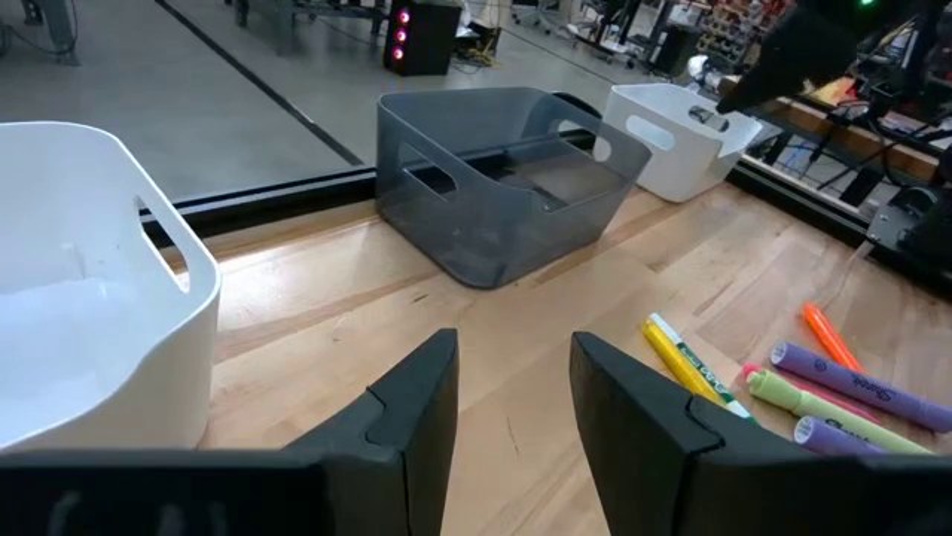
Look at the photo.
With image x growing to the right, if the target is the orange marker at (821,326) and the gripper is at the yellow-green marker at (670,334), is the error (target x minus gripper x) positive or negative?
positive
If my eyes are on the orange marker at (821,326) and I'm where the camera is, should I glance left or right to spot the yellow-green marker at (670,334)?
left
